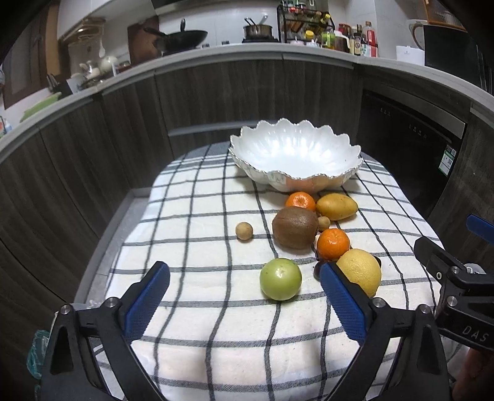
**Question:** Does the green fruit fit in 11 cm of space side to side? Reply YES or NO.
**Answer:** YES.

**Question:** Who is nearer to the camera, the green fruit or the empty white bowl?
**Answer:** The green fruit.

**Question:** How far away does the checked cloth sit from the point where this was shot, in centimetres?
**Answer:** 31.9 cm.

